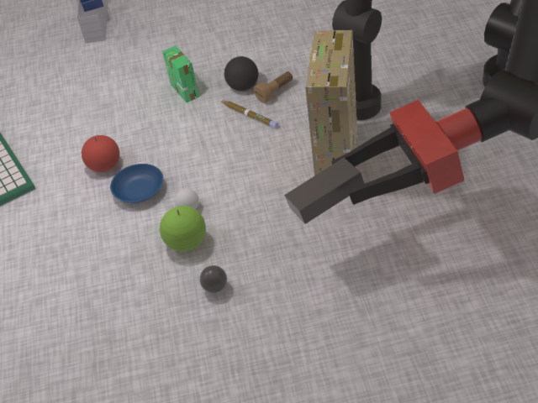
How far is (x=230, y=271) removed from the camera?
1321 mm

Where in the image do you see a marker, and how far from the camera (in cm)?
(250, 114), 156.2 cm

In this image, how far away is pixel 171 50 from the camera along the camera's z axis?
1.602m

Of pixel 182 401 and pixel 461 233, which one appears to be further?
pixel 461 233

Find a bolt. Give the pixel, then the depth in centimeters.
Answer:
(271,87), 158.5 centimeters

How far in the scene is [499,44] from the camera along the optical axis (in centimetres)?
147.0

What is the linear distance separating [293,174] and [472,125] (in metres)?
0.356

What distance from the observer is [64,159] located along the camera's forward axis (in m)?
1.549

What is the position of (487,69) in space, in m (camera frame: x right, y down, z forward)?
(0.404, -0.244, 1.536)

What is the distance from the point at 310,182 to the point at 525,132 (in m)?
0.320

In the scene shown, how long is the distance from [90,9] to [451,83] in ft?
2.531

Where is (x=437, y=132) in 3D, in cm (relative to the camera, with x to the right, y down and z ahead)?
(24.4, -10.1, 120.8)

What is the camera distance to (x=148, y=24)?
182.3cm

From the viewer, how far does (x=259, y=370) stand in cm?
119.1

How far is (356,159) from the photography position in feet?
4.170

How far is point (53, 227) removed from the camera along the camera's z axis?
4.702ft

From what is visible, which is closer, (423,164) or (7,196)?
(423,164)

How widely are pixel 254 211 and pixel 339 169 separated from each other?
0.710 ft

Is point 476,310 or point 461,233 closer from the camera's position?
point 476,310
